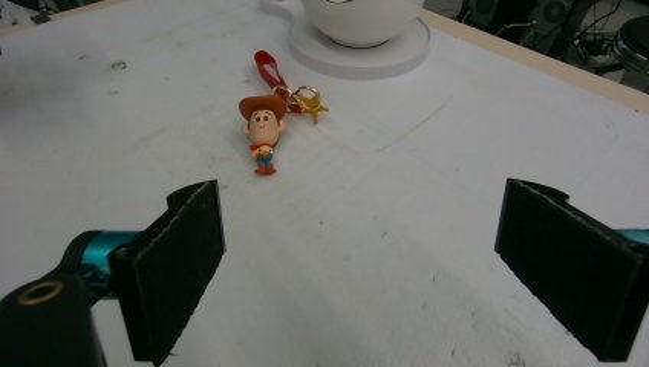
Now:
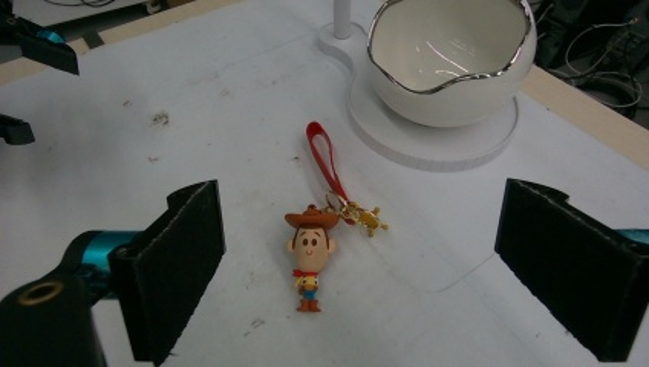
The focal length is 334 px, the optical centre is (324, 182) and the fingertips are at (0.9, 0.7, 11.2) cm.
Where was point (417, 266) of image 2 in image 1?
[356, 138]
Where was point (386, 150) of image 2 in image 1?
[325, 66]
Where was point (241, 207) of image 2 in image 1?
[200, 116]
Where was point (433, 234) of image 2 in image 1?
[369, 117]
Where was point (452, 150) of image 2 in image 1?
[379, 60]
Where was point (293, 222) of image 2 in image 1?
[246, 109]
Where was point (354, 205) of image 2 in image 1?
[298, 94]
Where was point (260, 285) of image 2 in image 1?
[221, 164]
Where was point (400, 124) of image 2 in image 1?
[336, 49]
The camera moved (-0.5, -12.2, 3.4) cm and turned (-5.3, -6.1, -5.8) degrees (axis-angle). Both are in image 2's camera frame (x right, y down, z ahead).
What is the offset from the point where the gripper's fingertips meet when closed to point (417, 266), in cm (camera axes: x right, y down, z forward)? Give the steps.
Match in image 1: (356, 138)
Lens distortion: small
Without the rotation = (356, 138) rotated by (5.3, 6.1, 5.8) degrees = (399, 111)
Shift in y = 111 - 266 = -155 px
Pixels from centre = 111 - 182 = -71 px
Depth = (focal length * move down - pixels from centre * move ahead) / shift = (334 * (-12.2) - (-71) * 3.4) / (-155) = (-4074.8 - (-241.4)) / (-155) = -3833.4 / (-155) = 24.7 cm
Right of the camera = (x - centre x) * depth / focal length = (417 - 324) * 24.7 / 334 = 6.9 cm
Down from the camera = (y - centre y) * depth / focal length = (266 - 182) * 24.7 / 334 = 6.2 cm
Offset = (right, down, depth) - fingertips = (6.9, 6.2, 24.7) - (0.9, 0.7, 11.2) = (6.0, 5.5, 13.5) cm
Between the fingers? no
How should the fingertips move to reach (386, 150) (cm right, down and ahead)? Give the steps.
Match in image 1: (325, 66)
Lens distortion: small
Without the rotation = (325, 66) rotated by (5.3, 6.1, 5.8) degrees = (375, 32)
Shift in y = 32 - 150 = -118 px
Pixels from centre = 32 - 182 = -150 px
Depth = (focal length * move down - pixels from centre * move ahead) / shift = (334 * (-12.2) - (-150) * 3.4) / (-118) = (-4074.8 - (-510)) / (-118) = -3564.8 / (-118) = 30.2 cm
Right of the camera = (x - centre x) * depth / focal length = (386 - 324) * 30.2 / 334 = 5.6 cm
Down from the camera = (y - centre y) * depth / focal length = (150 - 182) * 30.2 / 334 = -2.9 cm
Offset = (right, down, depth) - fingertips = (5.6, -2.9, 30.2) - (0.9, 0.7, 11.2) = (4.7, -3.6, 19.0) cm
Between the fingers? no
